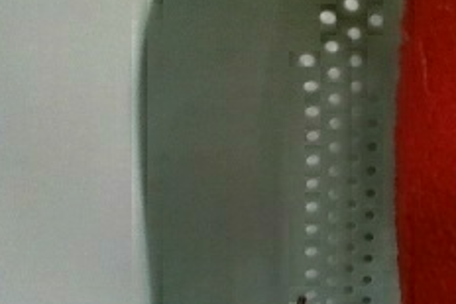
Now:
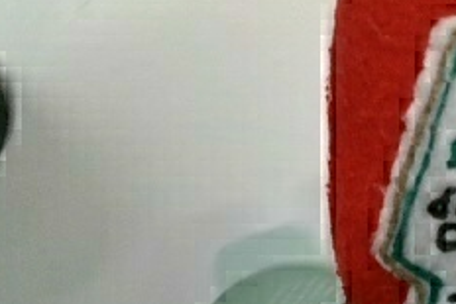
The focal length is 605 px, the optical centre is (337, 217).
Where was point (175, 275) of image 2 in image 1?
out of view
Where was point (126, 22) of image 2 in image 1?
out of view
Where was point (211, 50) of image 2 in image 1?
out of view
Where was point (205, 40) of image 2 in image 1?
out of view
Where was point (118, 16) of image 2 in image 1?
out of view
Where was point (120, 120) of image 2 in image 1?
out of view
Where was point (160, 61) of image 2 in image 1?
out of view
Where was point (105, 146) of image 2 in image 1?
out of view
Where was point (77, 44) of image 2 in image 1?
out of view
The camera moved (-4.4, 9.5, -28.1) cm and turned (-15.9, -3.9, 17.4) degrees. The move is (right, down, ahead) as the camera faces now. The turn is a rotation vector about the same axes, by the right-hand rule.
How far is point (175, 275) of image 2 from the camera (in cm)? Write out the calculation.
In image 1: out of view, so can't triangulate
Depth ≈ 42.4 cm
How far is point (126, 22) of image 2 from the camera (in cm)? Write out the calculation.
In image 1: out of view, so can't triangulate
Depth ≈ 41.4 cm
